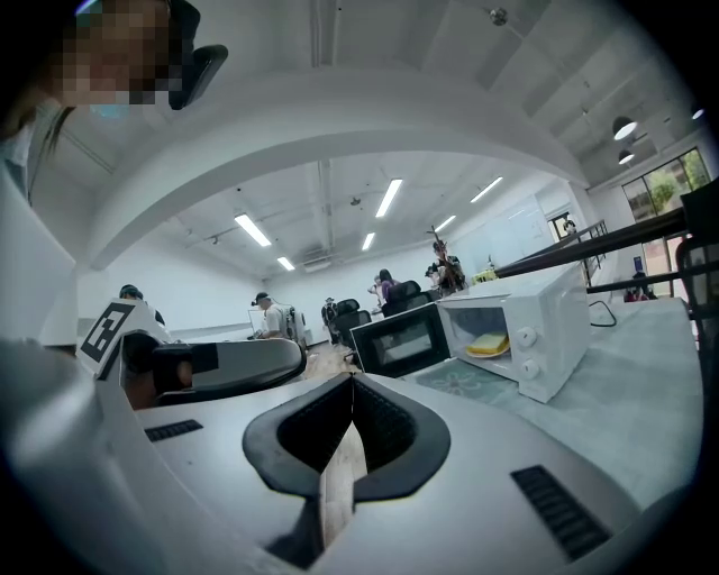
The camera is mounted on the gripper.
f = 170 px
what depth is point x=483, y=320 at Around 0.65 m.
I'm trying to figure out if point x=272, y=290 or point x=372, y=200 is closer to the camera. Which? Point x=372, y=200.
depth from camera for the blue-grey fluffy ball Blue-grey fluffy ball not found.
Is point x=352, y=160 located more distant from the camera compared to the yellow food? Yep.
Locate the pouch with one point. Not in view.
